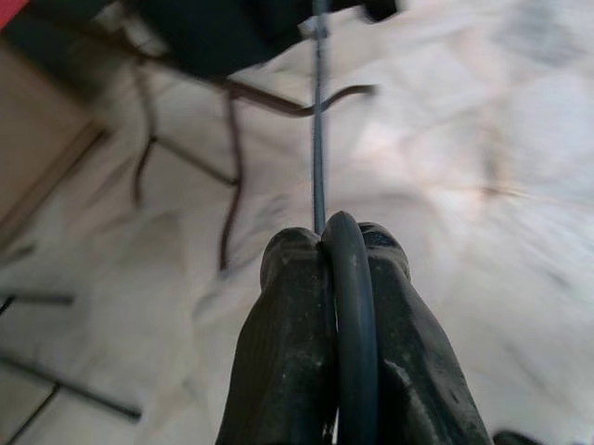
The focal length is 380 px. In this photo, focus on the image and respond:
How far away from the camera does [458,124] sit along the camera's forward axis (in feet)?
2.857

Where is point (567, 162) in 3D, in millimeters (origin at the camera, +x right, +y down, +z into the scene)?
(552, -121, 778)

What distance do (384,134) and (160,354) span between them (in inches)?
30.46

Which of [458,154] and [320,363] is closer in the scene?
[320,363]

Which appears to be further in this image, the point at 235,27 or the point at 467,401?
the point at 235,27

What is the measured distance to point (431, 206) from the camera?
82.8 cm

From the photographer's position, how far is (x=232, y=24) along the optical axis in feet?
0.970

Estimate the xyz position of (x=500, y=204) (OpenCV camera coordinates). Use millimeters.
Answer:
(417, -35, 786)

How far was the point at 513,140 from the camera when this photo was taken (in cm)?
82.0

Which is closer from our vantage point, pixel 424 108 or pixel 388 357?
pixel 388 357

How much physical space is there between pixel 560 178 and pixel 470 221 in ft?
0.651

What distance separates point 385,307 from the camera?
0.063 metres

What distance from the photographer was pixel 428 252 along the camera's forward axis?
80.1 centimetres

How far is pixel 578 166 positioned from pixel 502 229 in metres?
0.204

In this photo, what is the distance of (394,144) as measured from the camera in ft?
2.980

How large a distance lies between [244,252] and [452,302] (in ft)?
1.611

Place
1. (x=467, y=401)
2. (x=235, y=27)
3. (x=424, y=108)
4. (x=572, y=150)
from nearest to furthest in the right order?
(x=467, y=401) < (x=235, y=27) < (x=572, y=150) < (x=424, y=108)

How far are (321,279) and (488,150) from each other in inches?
34.56

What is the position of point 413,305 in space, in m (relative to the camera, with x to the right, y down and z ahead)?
(0.019, 0.014, 0.064)

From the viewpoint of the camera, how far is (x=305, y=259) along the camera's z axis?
0.248 ft

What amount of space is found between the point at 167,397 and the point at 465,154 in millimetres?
876

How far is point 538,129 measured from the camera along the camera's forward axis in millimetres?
813

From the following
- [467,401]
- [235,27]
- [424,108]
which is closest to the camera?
[467,401]
